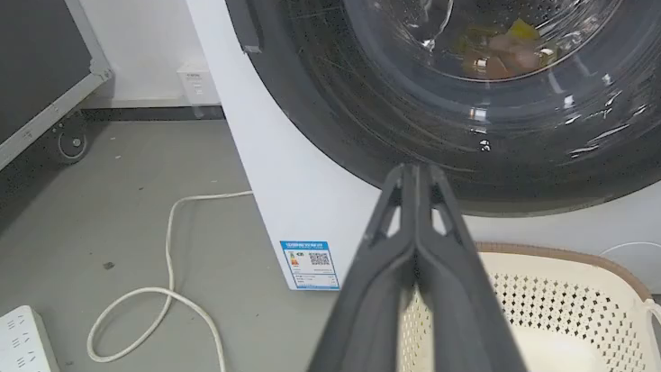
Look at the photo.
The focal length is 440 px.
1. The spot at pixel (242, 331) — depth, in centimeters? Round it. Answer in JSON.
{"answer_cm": 72}
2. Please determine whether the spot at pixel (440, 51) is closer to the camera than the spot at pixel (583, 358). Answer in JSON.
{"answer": true}
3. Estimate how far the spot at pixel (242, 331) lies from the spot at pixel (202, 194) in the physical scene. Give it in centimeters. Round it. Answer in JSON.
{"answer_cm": 38}
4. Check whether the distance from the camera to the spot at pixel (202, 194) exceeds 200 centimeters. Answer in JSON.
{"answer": false}
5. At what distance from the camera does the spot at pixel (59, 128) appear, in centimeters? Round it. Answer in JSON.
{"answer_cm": 116}
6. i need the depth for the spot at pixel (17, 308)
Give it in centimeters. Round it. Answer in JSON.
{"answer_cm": 83}
